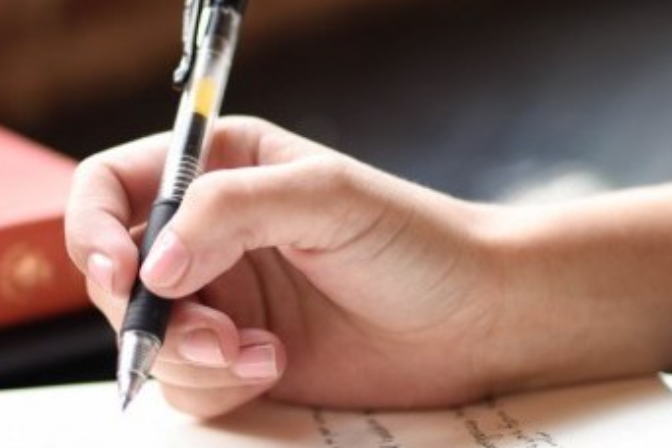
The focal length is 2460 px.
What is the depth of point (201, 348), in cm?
67.9
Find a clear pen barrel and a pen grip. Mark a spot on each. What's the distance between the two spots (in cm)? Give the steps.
Clear pen barrel: at (201, 101), depth ≈ 71.8 cm
Pen grip: at (140, 295), depth ≈ 67.4 cm
Difference across the image ≈ 5.9 cm
Depth difference = 71.8 - 67.4 = 4.4 cm
Distance = √(difference across the image² + depth difference²) = √(5.9² + 4.4²) = 7.4 cm
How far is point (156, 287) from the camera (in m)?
0.669
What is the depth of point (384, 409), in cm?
71.8
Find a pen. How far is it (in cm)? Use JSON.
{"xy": [187, 138], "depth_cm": 71.0}
